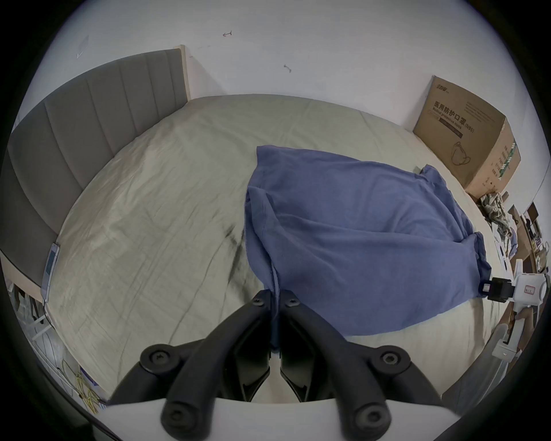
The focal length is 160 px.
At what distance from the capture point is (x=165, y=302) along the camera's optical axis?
0.145 meters

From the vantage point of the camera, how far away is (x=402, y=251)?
18.5 cm

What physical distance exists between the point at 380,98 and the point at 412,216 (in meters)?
0.941

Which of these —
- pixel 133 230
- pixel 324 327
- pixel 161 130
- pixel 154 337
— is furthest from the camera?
pixel 161 130

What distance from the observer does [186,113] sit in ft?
1.728

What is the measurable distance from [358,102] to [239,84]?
0.705 meters

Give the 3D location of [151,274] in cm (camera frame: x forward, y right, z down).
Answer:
(16.1, -15.9, 6.9)

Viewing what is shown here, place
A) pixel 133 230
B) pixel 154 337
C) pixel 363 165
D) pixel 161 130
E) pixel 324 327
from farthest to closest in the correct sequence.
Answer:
pixel 161 130 → pixel 363 165 → pixel 133 230 → pixel 154 337 → pixel 324 327

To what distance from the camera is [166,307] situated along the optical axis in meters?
0.141

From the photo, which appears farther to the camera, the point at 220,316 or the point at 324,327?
the point at 220,316

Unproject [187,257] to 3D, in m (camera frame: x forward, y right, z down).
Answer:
(0.181, -0.110, 0.045)

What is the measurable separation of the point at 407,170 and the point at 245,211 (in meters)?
0.468

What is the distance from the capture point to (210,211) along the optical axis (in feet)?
0.737

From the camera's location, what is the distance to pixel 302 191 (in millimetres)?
246

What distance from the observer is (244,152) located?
319 millimetres

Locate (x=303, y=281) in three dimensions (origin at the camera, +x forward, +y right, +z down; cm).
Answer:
(16.1, 2.9, 6.3)

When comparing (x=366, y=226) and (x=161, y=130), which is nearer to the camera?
(x=366, y=226)

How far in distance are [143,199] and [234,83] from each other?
0.879m

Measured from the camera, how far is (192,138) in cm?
36.2

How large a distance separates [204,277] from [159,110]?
79.4 centimetres

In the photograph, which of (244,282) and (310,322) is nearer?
(310,322)

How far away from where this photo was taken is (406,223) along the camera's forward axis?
221 millimetres

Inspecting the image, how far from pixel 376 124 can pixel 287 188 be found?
0.712m
